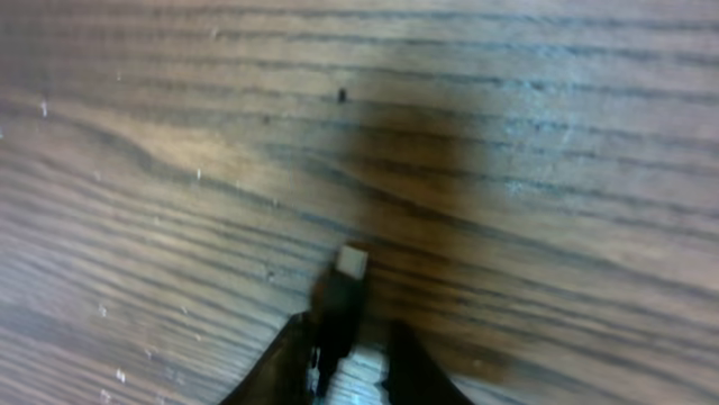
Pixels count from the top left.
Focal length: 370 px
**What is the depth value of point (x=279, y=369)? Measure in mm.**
It's 65 millimetres away.

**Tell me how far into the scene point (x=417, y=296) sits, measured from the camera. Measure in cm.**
Looks like 9.6 centimetres.

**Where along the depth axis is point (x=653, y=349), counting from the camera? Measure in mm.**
Depth: 87 millimetres.

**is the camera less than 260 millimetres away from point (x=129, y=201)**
Yes

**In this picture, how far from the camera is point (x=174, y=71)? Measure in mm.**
Its depth is about 101 millimetres.

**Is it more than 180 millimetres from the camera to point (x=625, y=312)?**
No

